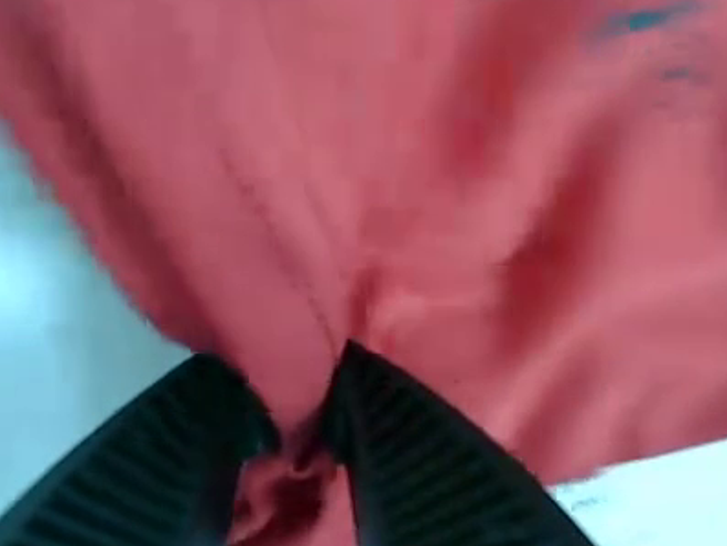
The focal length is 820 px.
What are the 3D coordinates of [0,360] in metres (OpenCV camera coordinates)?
(-0.066, 0.016, 0.151)

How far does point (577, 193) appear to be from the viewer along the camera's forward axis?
13.9 centimetres

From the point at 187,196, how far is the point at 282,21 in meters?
0.029

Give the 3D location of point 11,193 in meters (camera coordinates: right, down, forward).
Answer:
(-0.057, -0.013, 0.133)

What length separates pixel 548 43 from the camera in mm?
127

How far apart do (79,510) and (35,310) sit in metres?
0.064

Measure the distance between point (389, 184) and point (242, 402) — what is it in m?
0.041

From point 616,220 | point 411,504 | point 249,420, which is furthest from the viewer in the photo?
point 616,220

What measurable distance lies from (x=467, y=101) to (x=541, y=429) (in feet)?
0.215

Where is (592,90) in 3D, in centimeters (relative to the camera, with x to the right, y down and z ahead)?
(3.6, -2.9, 13.2)

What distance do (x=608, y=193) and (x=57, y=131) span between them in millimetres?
87

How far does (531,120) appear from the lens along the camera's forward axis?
132 mm

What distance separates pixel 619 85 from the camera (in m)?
0.132

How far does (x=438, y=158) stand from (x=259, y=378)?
0.044 metres

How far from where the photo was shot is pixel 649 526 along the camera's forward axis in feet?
0.678

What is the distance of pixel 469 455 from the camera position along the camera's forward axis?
10.2 centimetres

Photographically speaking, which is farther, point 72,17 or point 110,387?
point 110,387

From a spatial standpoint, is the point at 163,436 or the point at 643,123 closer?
the point at 163,436

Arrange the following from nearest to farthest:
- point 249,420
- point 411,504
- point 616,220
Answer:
point 411,504 → point 249,420 → point 616,220

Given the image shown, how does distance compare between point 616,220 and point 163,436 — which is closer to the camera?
point 163,436

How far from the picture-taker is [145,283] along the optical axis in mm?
125

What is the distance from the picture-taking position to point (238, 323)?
124 millimetres

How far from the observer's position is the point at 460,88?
0.418 ft
